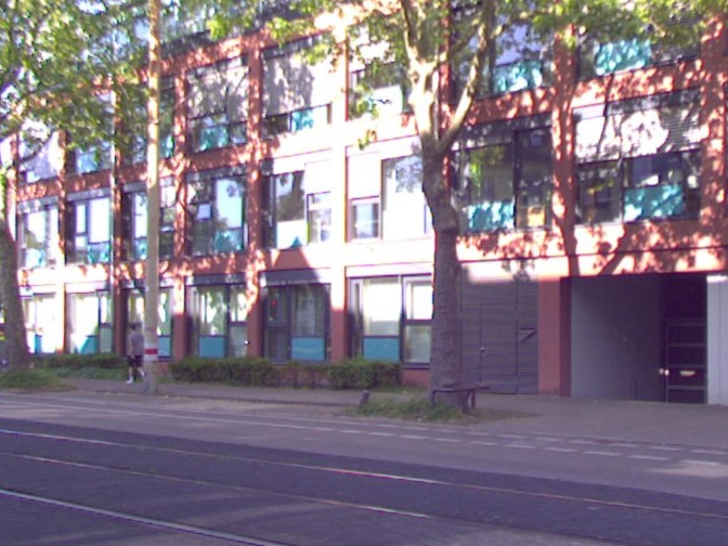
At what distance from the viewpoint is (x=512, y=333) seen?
2530cm

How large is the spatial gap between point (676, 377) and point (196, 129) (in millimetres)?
16501

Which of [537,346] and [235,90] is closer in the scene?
[537,346]

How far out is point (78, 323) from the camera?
40.0 meters

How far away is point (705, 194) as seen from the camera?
2167cm

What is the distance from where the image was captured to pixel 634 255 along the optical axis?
75.4ft

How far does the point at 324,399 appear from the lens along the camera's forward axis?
81.5ft

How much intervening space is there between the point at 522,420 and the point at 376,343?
9.99 metres

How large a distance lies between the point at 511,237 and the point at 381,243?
4345mm

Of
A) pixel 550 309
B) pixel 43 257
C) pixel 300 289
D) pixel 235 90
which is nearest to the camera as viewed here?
pixel 550 309

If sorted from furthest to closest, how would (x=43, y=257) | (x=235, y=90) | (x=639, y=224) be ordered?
(x=43, y=257), (x=235, y=90), (x=639, y=224)

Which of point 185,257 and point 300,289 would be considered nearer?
point 300,289

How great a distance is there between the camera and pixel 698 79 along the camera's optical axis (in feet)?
72.0

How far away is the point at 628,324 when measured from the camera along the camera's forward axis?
1038 inches

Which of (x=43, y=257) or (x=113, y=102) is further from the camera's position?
(x=43, y=257)

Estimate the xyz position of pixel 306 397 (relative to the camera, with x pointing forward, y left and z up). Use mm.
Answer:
(26038, 1341, -2894)

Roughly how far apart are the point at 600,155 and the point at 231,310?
13906mm

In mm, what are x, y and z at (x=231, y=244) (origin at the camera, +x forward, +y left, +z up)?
(33474, 4006, 851)

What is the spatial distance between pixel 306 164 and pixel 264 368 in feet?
19.2

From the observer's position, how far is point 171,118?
3596 centimetres

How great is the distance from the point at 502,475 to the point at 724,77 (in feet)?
46.1

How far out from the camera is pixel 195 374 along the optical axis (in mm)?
31333

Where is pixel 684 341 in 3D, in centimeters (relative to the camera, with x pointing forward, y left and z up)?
(2690, -816, -169)
